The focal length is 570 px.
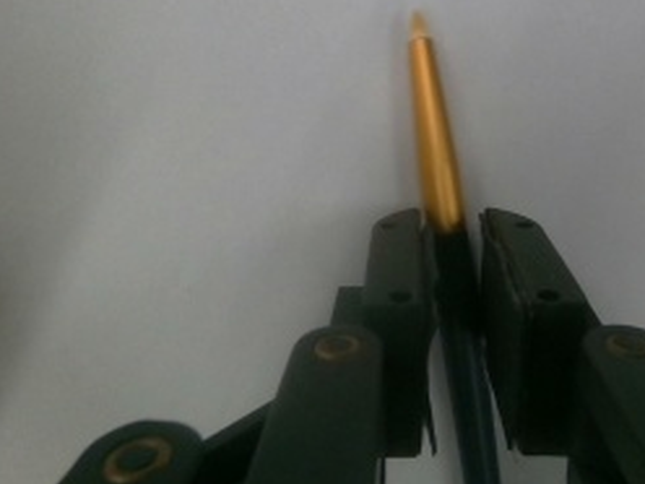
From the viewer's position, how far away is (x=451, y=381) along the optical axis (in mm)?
94

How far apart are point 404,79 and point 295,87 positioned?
0.020 meters

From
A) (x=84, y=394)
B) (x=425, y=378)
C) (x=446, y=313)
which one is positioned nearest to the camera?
(x=425, y=378)

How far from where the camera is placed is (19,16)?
10.4 cm

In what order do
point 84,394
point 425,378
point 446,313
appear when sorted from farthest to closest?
point 84,394
point 446,313
point 425,378

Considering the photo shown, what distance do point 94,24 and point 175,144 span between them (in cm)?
2.5

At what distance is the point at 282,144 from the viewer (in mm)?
105

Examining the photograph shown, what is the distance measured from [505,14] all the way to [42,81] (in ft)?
0.276

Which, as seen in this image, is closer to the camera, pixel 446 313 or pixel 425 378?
pixel 425 378

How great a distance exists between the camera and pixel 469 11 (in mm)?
101

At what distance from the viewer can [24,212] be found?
108 mm

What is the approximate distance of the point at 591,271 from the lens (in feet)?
0.347

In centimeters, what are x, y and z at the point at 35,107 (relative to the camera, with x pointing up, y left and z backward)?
(2.4, 5.0, -10.6)

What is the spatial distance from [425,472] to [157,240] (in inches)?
2.59

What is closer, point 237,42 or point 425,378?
point 425,378

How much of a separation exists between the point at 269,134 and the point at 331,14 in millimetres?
25

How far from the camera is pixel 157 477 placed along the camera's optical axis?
55mm

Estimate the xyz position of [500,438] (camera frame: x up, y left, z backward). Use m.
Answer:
(-0.036, -0.033, -0.101)

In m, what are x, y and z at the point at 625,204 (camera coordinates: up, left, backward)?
(0.007, -0.060, -0.104)

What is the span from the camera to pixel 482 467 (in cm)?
9.4

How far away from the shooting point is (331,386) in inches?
2.34

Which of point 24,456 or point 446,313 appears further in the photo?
point 24,456
